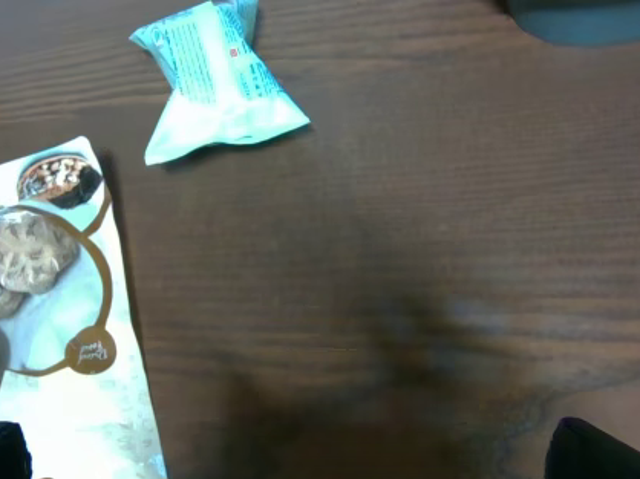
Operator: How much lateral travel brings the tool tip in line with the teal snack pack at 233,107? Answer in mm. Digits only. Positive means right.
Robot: -15
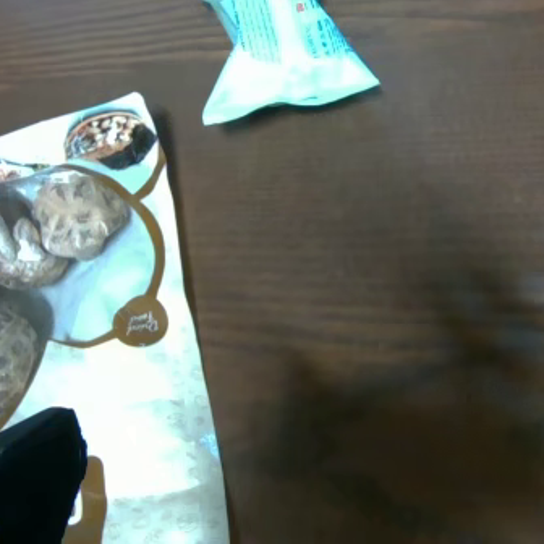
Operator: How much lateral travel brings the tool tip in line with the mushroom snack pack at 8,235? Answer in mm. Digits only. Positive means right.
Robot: -138
